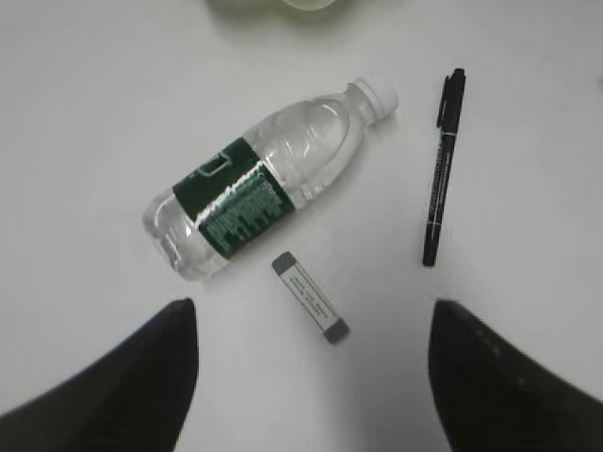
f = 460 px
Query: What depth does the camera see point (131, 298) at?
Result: Approximately 315 millimeters
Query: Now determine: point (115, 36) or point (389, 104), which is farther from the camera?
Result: Point (115, 36)
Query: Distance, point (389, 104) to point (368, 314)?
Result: Approximately 137 millimeters
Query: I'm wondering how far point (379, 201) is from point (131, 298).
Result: Approximately 181 millimeters
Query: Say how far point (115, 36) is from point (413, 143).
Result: Approximately 238 millimeters
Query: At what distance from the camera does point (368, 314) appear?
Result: Approximately 303 millimeters
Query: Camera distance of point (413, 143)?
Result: Approximately 325 millimeters
